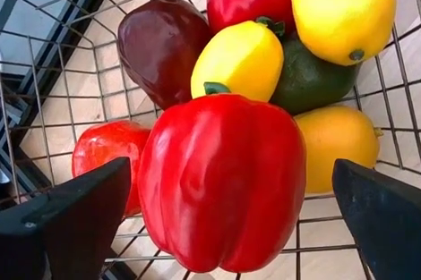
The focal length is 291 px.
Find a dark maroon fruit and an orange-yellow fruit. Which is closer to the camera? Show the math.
Dark maroon fruit: at (160, 47), depth ≈ 19.4 cm
Orange-yellow fruit: at (338, 140), depth ≈ 17.2 cm
Compare the depths: 17.2 < 19.4
Answer: orange-yellow fruit
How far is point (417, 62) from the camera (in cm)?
20.7
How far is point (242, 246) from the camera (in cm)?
11.3
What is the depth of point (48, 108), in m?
0.313
